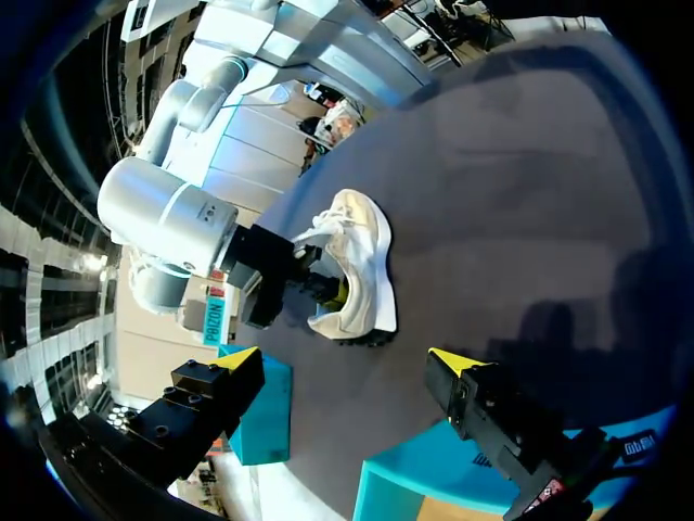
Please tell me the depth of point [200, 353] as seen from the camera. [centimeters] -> Looks like 205.2 cm.
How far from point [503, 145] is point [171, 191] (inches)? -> Just about 17.0 in.
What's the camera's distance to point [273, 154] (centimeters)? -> The depth is 248.5 cm.
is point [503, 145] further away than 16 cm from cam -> yes
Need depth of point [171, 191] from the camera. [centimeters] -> 18.7 cm.
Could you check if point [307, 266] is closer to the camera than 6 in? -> no
